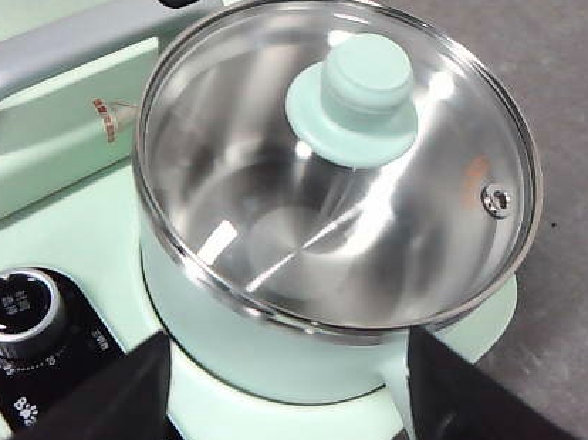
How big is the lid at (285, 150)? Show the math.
Actual span ~ 15.3 cm
Opposite edges: (142, 109), (536, 223)
Span in pixels = sqrt((536 - 142)**2 + (223 - 109)**2) = 410 px
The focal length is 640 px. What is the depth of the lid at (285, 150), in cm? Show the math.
Depth = focal length * actual span / span in pixels = 640 * 15.3 / 410 = 23.9 cm
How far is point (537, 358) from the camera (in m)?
0.372
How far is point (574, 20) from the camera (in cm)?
54.8
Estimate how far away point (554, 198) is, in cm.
44.0
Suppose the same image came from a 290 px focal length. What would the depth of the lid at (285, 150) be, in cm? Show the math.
Depth = focal length * actual span / span in pixels = 290 * 15.3 / 410 = 10.8 cm
